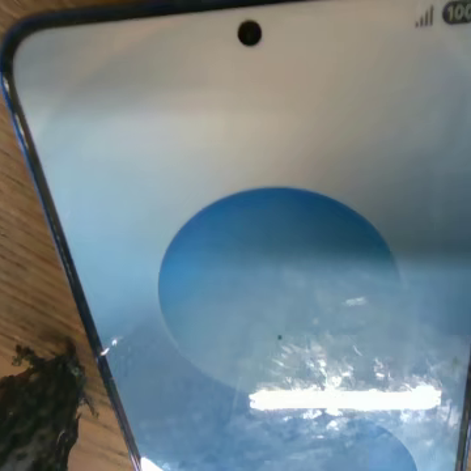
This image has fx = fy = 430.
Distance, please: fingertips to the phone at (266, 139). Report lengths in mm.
56 millimeters
